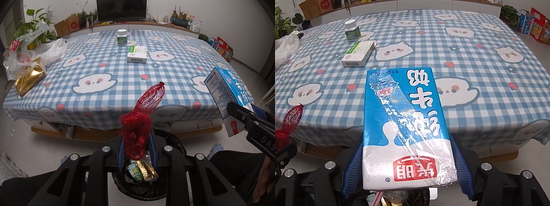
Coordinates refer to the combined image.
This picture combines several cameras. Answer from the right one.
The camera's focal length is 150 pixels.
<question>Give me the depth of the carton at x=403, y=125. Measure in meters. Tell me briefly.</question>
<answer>The carton at x=403, y=125 has a depth from the camera of 0.110 m.</answer>
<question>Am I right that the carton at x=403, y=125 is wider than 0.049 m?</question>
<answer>Yes.</answer>
